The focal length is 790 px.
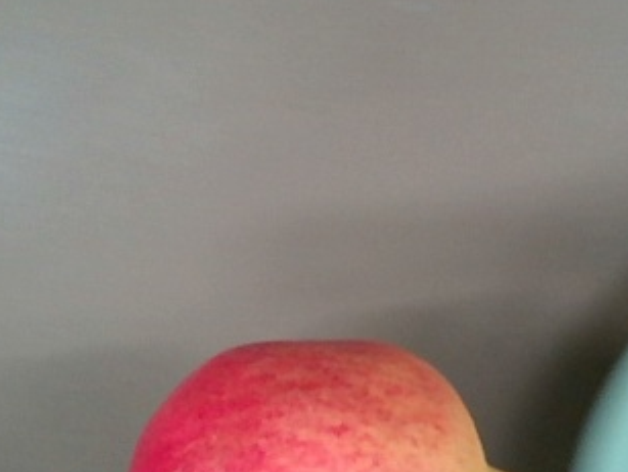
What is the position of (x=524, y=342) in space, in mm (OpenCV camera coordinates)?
(75, 38, 277)

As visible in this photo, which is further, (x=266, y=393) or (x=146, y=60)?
(x=146, y=60)

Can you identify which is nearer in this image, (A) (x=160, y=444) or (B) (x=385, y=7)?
(A) (x=160, y=444)

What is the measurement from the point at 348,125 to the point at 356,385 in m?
0.151

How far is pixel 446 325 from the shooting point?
27.7 centimetres

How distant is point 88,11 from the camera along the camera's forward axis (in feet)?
0.891

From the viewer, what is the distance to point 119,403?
0.919ft

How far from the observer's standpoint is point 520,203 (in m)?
0.274

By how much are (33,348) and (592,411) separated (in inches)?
7.86

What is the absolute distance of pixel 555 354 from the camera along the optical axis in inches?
10.94

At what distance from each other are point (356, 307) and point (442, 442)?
0.145 metres

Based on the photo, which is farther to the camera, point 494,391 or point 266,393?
point 494,391

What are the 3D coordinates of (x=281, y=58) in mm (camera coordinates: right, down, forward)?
(-11, -60, 272)

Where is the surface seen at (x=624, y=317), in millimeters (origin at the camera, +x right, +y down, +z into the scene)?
(112, 29, 277)

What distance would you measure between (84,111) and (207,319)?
3.21 inches

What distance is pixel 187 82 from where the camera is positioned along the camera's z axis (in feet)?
0.895

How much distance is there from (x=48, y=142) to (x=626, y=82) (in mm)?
200

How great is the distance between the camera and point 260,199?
0.903 feet

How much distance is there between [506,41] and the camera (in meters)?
0.271

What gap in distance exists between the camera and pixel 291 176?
27.5cm

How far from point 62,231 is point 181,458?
161 mm
